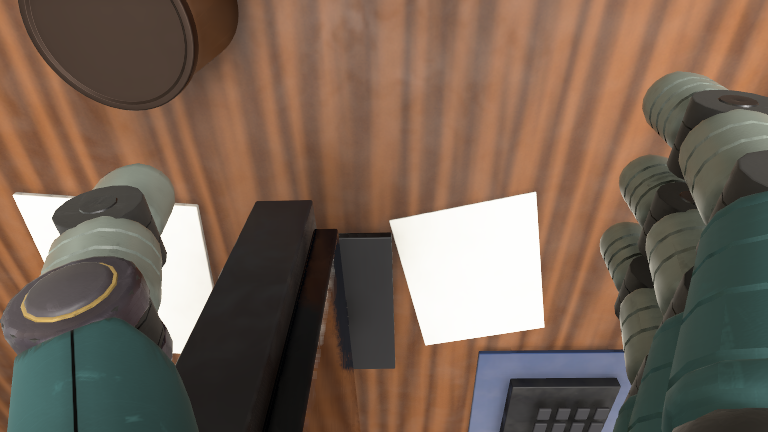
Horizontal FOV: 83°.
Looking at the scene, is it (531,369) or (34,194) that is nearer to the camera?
(34,194)

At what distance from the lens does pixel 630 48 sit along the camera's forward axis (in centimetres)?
42.5

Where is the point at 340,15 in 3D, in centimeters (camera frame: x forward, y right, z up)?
(41.2, -4.1, 19.1)

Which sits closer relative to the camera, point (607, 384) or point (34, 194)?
point (34, 194)

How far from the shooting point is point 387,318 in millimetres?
623

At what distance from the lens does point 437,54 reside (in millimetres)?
431

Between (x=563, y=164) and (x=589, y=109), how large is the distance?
0.066m

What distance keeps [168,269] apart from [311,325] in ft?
1.277

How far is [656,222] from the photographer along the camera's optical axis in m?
0.162

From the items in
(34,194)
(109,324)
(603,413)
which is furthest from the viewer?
(603,413)

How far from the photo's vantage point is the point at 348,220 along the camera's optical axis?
1.783ft

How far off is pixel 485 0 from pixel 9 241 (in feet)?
2.143

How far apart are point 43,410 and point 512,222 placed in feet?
1.653

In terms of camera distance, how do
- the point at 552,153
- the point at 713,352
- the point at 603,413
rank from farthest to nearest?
the point at 603,413 > the point at 552,153 > the point at 713,352

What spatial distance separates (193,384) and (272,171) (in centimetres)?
31.7

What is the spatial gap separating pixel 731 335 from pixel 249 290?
0.848 ft

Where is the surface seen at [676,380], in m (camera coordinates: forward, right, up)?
(0.070, 0.048, -0.027)

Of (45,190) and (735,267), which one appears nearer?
(735,267)

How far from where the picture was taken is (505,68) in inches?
17.22

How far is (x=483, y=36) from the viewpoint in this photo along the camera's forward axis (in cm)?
42.1

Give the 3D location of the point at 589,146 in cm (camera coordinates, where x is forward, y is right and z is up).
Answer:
(48.3, 22.9, 7.8)

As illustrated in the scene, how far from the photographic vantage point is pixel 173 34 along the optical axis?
0.992 ft

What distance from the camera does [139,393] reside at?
9.7 cm
